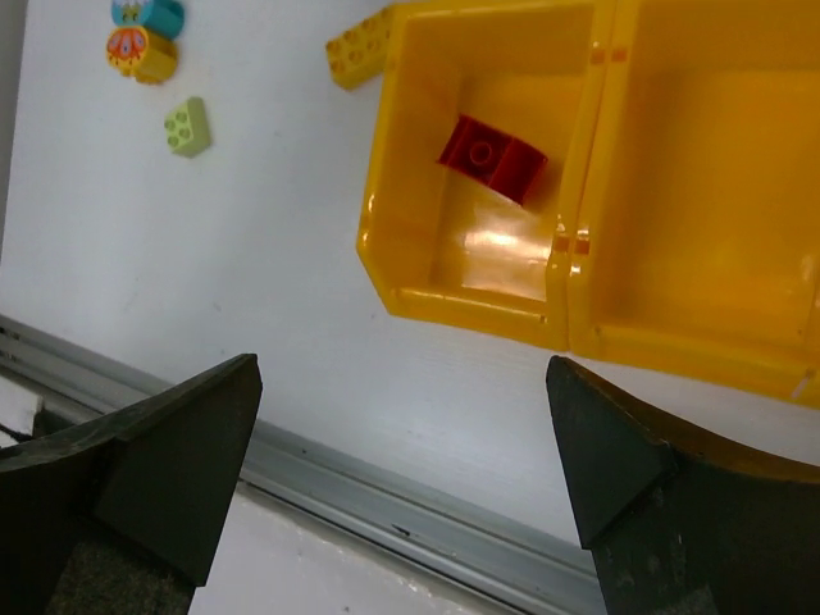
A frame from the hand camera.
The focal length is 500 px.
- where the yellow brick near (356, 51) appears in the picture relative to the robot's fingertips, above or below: Above.
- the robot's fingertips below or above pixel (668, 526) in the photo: Above.
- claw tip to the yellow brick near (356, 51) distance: 28.9 cm.
